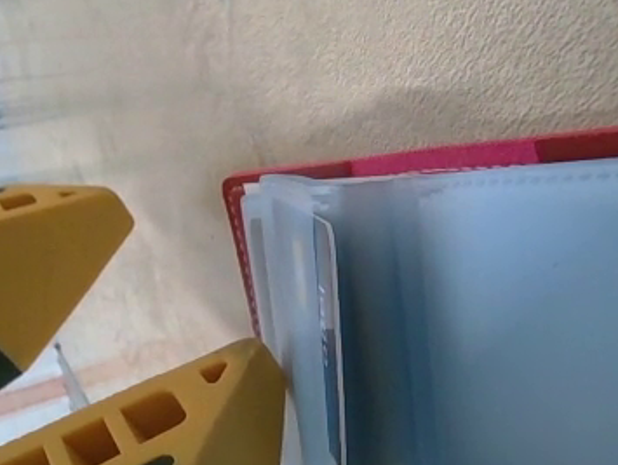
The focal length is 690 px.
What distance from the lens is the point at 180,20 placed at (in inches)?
6.98

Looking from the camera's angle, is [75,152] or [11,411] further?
[11,411]

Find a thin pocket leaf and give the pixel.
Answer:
(321,354)

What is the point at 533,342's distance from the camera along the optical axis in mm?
81

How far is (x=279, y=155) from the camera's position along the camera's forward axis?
0.144 m

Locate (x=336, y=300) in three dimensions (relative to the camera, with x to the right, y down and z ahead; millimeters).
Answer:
(4, 10, 99)

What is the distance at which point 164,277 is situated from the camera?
0.834 feet

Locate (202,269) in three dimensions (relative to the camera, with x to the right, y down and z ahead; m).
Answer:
(-0.032, 0.011, 0.210)

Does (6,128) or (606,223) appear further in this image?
(6,128)

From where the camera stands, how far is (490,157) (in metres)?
0.087

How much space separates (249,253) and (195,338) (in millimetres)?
91

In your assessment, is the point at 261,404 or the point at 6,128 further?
the point at 6,128

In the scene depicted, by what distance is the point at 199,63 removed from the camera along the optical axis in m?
0.172

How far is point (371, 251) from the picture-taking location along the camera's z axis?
0.101 metres

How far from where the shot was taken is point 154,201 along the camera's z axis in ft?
0.797

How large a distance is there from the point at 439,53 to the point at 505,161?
1.9cm

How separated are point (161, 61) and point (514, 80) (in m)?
0.137

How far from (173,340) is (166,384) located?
14.1 centimetres
